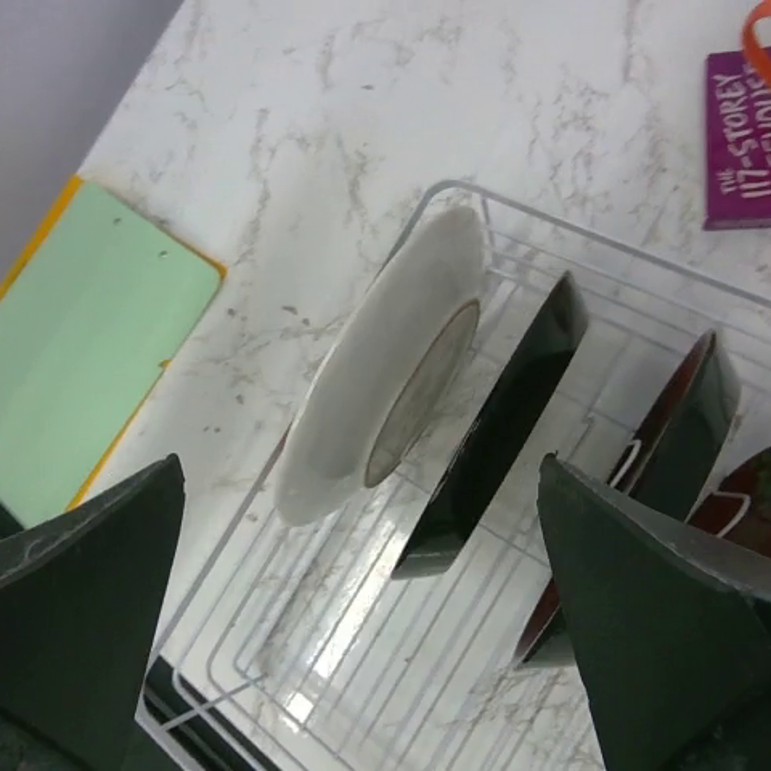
### To separate the purple book at x=763, y=183 from the gripper, is it good advice to move the purple book at x=763, y=183 toward the camera image's left?
No.

### Would shoving the purple book at x=763, y=183 rightward bring it closer to the middle of the picture?
No.

